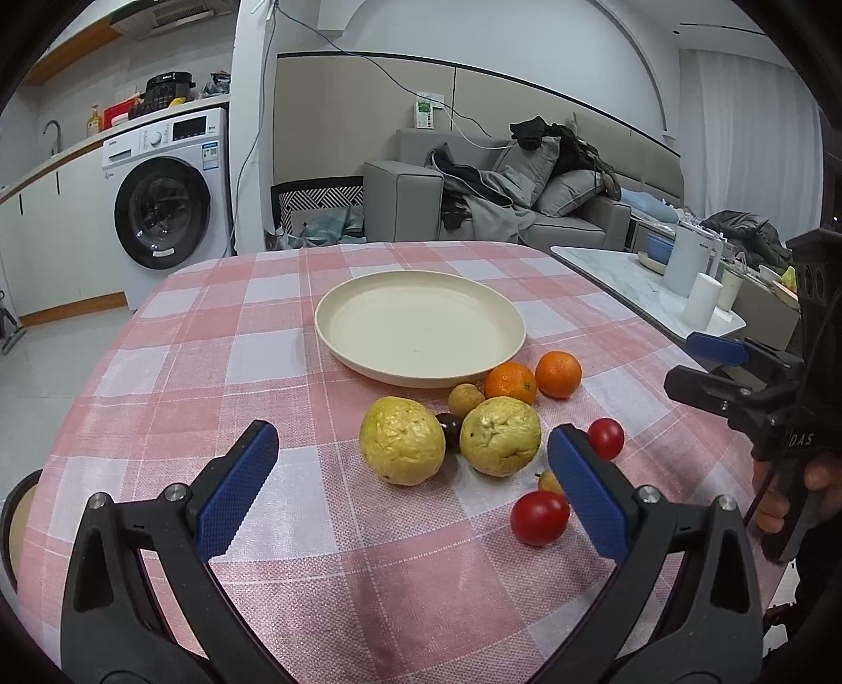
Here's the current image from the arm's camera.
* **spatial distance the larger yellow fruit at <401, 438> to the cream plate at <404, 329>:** 0.169 metres
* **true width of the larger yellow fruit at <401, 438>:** 0.046 metres
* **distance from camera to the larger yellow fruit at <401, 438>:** 0.157 metres
